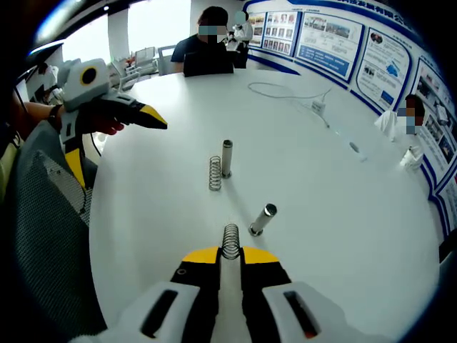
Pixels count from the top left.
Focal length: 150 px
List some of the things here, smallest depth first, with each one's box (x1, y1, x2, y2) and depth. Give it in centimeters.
black laptop: [184, 51, 234, 77], 49.2 cm
gray mesh chair: [158, 45, 176, 76], 91.0 cm
gray mesh chair: [111, 60, 140, 92], 152.2 cm

